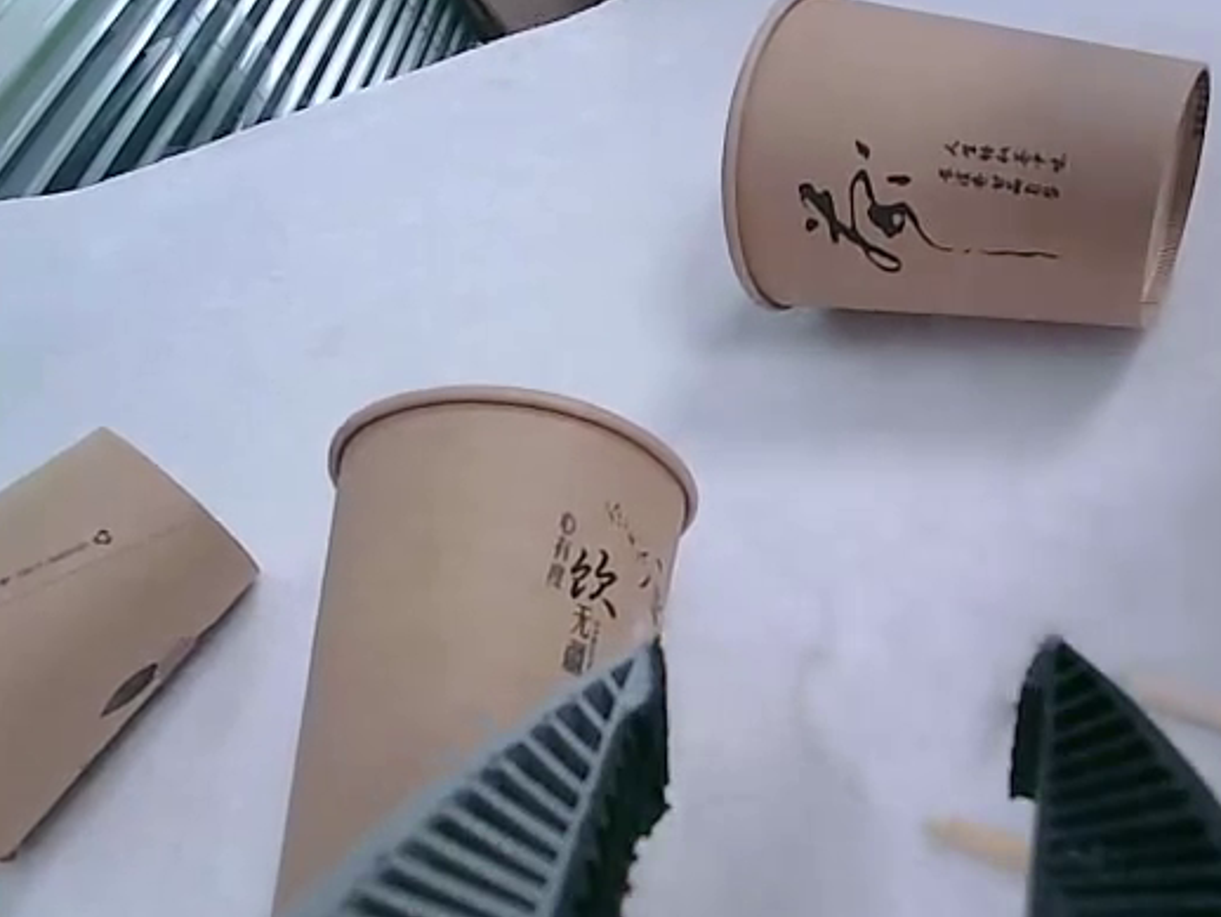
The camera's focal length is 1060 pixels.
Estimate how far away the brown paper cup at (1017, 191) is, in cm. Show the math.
True size ≈ 10.1 cm
Edges: (726, 130), (1183, 226)
Size in the image = √((1183 − 726)² + (226 − 130)²) = 467 px
Depth = focal length × true size ÷ size in the image = 1060 × 10.1 ÷ 467 = 22.9 cm
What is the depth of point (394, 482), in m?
0.177
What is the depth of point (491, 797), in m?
0.099
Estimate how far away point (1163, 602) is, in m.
0.196
